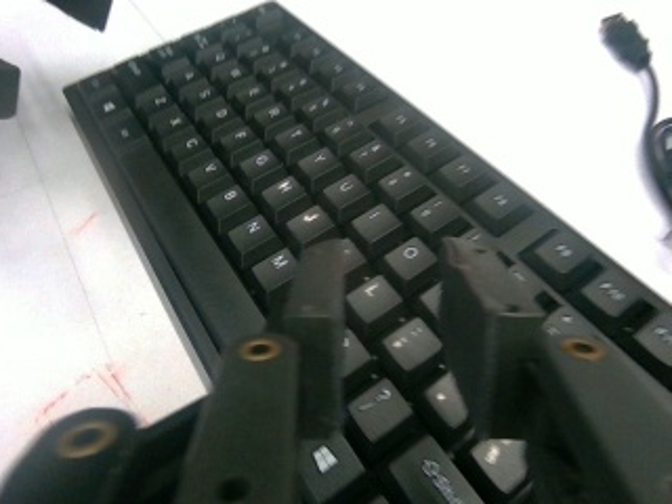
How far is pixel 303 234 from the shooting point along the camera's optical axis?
0.529 ft

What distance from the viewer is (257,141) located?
19.2cm

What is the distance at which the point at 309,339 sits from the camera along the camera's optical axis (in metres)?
0.073

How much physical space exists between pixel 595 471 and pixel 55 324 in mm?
180

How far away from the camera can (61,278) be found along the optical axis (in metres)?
0.184

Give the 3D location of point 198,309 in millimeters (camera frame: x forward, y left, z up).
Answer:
(153, 45, -19)

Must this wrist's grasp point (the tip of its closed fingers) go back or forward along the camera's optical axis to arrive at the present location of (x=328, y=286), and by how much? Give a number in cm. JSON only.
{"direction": "back", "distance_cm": 3.0}

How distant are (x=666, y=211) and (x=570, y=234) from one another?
0.219 ft

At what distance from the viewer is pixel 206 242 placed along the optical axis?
0.166m

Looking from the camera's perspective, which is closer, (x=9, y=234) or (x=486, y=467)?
(x=486, y=467)

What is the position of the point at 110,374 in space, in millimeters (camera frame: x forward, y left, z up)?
(159, 77, -42)

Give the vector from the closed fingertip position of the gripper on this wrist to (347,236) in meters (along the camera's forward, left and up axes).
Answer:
(0.052, 0.009, 0.012)

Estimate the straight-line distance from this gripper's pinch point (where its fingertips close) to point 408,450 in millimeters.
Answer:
46

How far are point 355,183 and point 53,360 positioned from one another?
4.93 inches

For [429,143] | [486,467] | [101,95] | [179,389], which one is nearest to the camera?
[486,467]

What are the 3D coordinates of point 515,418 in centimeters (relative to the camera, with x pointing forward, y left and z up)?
(7.3, -2.9, -2.7)

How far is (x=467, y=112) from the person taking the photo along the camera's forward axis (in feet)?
0.740

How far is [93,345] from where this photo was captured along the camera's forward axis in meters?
0.166

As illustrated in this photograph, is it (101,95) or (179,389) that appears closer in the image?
(179,389)

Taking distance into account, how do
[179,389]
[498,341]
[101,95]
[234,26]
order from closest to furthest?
1. [498,341]
2. [179,389]
3. [101,95]
4. [234,26]

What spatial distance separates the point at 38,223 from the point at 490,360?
203 mm

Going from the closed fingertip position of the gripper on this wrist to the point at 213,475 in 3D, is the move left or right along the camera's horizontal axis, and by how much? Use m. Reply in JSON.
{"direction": "left", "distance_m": 0.026}

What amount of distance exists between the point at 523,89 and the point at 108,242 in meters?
0.213

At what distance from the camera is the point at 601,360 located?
0.063 meters

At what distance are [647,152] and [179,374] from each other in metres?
0.215

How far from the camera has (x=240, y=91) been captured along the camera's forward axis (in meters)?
0.213
